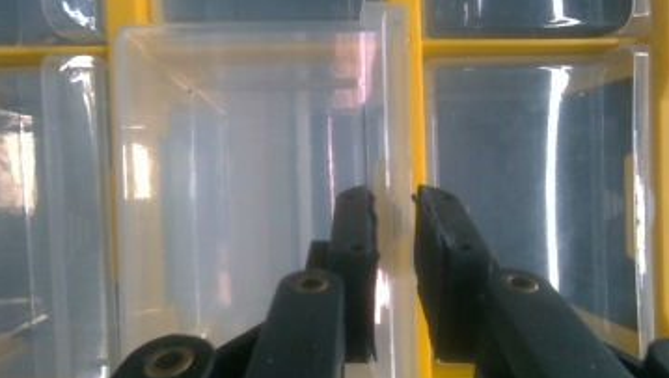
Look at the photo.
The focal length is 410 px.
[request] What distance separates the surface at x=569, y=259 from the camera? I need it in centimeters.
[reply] The surface at x=569, y=259 sits about 15.2 cm away.
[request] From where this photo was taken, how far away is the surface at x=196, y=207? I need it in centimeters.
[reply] Roughly 13.3 cm from the viewpoint.
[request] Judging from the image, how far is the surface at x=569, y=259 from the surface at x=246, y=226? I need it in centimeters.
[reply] Just about 12.2 cm.
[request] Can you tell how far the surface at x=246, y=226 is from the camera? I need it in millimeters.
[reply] 131 mm, roughly.
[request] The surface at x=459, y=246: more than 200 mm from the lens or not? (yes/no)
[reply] No
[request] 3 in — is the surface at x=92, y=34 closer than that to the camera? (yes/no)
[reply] No
